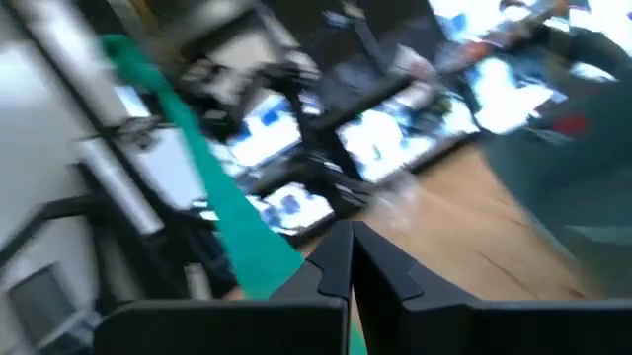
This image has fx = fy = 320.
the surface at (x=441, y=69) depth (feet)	7.7
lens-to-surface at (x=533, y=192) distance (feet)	1.3
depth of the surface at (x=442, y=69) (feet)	7.6
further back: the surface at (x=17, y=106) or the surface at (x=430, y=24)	surface at (x=430, y=24)
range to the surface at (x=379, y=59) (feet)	5.0
